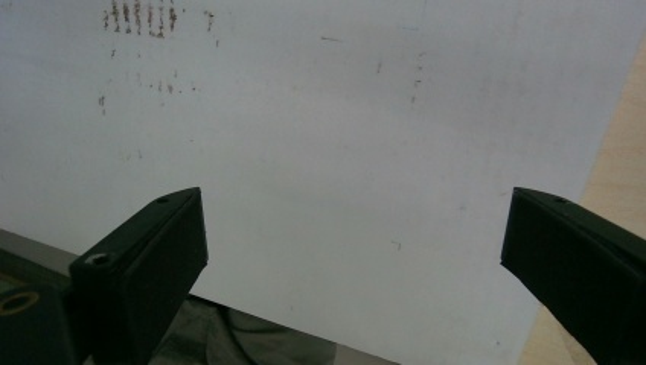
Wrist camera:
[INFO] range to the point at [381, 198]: 243 mm
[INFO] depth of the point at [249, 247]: 282 mm
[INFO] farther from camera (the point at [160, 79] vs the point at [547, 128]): The point at [160, 79]
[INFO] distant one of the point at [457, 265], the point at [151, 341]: The point at [457, 265]
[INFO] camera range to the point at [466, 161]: 223 mm
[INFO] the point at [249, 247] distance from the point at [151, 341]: 216 mm
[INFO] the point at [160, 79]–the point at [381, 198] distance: 205 mm
